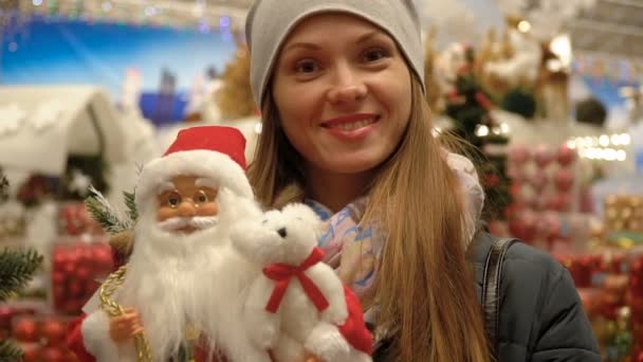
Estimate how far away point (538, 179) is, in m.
3.756
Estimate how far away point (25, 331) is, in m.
2.371
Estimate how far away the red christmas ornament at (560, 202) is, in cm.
375.0
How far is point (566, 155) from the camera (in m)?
3.721
